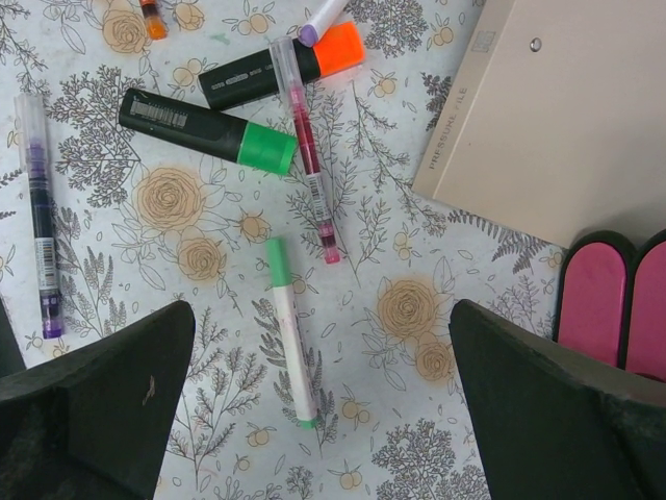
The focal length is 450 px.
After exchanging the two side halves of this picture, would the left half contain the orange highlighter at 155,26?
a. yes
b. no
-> b
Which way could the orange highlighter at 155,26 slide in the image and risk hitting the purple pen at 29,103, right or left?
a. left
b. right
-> a
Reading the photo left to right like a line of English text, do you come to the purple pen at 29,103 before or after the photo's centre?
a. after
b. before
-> b
